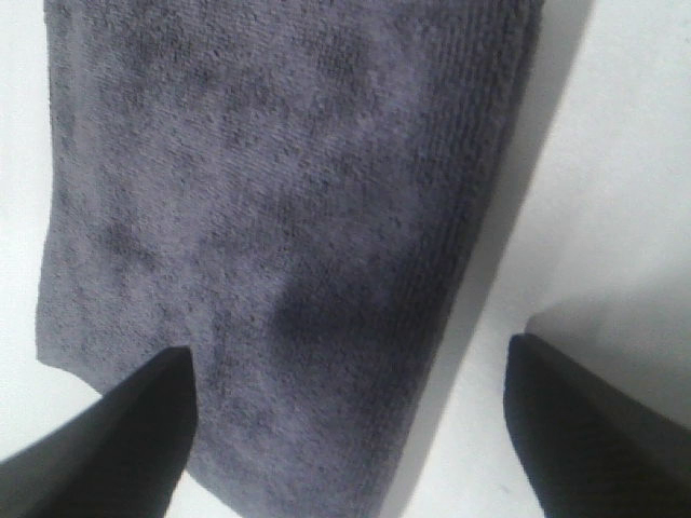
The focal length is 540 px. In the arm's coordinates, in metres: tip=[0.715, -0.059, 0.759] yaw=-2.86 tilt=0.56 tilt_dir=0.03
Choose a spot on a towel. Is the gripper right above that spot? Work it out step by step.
Towel: at (282, 216)
Where the gripper would land: (365, 365)
Offset right in the image ≈ -0.026 m
Offset up in the image ≈ 0.033 m
Image right, in the arm's axes = (cos(yaw), sin(yaw)) = (cos(-2.86), sin(-2.86)) = (-0.961, -0.278)
Image up, in the arm's axes = (-sin(yaw), cos(yaw)) = (0.278, -0.961)
Move = offset right · image right + offset up · image up = -0.026 · (-0.961, -0.278) + 0.033 · (0.278, -0.961) = (0.034, -0.024) m
Goal = tip + move = (0.715, -0.059) + (0.034, -0.024) = (0.749, -0.083) m
Distance to move = √(0.034² + (-0.024)²) = 0.042 m
Lined up (within 0.02 m)? 0.042 ≥ 0.02, so no
